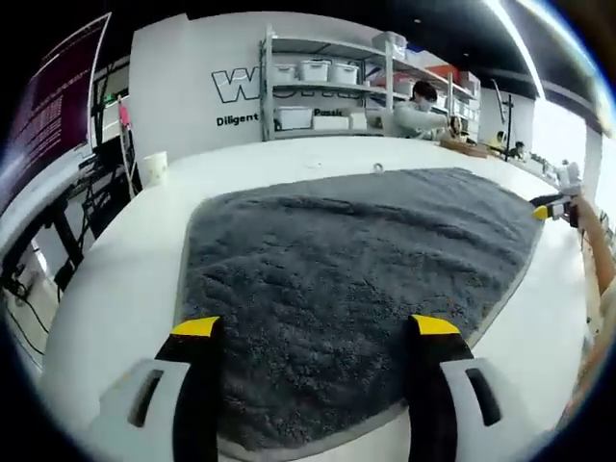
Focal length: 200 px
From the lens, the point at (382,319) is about 12cm away.
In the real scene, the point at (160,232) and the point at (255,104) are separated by 253cm, point to point.
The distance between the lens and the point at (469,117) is 289cm.
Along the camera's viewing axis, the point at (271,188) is 31cm out.
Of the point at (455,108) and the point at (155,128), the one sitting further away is the point at (455,108).
